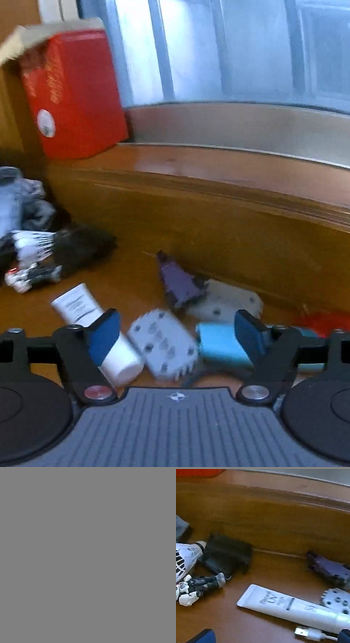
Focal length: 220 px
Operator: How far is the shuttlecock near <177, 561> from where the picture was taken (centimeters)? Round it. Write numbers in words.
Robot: Twenty-five centimetres.
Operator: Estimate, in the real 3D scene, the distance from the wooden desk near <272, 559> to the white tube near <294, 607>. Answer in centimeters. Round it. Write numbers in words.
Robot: Ten centimetres.
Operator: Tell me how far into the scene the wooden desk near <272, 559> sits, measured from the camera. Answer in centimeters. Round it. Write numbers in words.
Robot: Thirty-two centimetres.
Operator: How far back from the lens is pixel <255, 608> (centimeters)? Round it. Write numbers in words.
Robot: Twenty-four centimetres.
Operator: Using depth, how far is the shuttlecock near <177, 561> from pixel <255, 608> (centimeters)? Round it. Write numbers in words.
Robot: Ten centimetres.
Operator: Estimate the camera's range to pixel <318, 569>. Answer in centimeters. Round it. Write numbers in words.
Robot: Thirty centimetres.
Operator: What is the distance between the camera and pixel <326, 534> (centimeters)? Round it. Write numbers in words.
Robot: Thirty centimetres.
